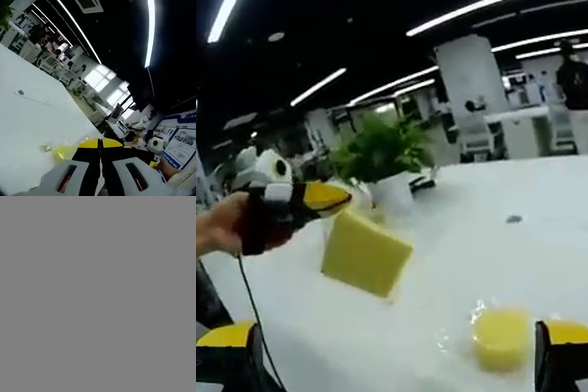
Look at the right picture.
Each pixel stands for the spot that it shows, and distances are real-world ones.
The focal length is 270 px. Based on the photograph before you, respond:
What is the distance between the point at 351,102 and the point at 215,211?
212.87 inches

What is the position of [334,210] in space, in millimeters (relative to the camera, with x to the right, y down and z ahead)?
(-61, 15, 278)

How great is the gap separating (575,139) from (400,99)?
145.43 inches

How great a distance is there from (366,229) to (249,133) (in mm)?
5785

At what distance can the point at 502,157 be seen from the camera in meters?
3.252

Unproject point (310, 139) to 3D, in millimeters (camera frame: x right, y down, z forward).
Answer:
(-1698, -1183, 5317)

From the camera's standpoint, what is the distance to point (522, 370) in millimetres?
245

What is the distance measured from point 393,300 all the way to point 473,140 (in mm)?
3394

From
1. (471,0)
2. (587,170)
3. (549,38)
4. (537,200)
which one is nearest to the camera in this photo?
(537,200)

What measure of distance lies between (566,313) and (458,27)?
583.6cm

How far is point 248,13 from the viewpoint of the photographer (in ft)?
7.404

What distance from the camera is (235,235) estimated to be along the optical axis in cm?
29.6

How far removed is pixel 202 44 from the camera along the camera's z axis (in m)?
2.313

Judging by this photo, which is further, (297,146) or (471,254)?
(297,146)

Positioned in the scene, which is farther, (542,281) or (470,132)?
(470,132)

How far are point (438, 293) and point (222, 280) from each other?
809 millimetres

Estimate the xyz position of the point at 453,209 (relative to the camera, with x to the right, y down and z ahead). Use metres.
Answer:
(0.188, 0.040, 0.807)

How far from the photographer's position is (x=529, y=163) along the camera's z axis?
3.351ft

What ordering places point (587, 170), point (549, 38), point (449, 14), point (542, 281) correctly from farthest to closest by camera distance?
point (549, 38), point (449, 14), point (587, 170), point (542, 281)

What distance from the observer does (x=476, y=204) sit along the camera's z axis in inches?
31.20

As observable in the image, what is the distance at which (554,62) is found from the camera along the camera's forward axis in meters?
4.553

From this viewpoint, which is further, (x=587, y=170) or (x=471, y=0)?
(x=471, y=0)

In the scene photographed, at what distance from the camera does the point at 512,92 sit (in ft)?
16.373
